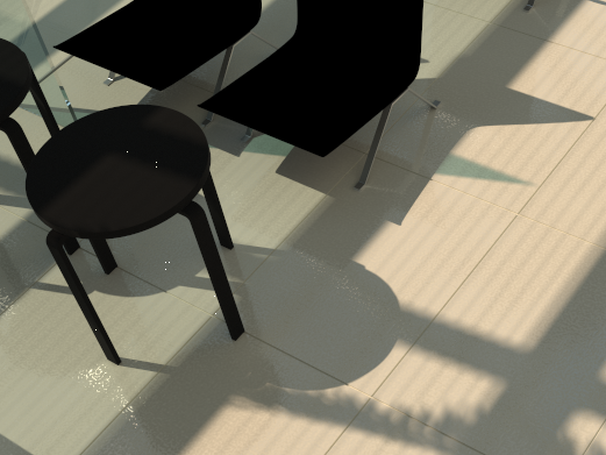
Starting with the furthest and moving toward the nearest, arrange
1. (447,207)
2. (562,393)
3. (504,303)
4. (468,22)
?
(468,22)
(447,207)
(504,303)
(562,393)

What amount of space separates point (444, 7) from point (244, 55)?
43.0 inches

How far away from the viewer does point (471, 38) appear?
5.35 m

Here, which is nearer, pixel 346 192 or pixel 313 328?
pixel 313 328

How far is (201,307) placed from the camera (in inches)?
171

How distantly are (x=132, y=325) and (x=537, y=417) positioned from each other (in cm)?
175

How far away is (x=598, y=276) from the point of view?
13.5 ft

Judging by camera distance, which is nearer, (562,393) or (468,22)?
(562,393)

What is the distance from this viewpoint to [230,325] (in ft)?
13.5

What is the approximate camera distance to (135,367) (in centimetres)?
418

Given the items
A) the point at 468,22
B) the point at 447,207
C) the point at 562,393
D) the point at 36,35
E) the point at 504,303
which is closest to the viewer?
the point at 562,393

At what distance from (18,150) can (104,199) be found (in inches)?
27.7

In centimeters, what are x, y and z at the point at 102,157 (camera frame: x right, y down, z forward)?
(-73, -25, 391)

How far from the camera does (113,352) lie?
4150mm

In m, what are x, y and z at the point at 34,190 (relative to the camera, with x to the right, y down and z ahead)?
(-0.97, -0.12, 3.84)

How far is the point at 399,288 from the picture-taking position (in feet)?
14.0

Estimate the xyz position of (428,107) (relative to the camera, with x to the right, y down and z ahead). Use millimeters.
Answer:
(615, -575, 5032)

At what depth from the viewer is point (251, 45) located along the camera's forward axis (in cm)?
559

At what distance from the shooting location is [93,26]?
5.35 metres

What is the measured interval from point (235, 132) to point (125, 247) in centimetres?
85

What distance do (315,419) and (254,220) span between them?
3.76 feet

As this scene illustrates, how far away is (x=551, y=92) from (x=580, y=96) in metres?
0.14

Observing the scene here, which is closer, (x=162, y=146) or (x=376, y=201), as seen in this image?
(x=162, y=146)
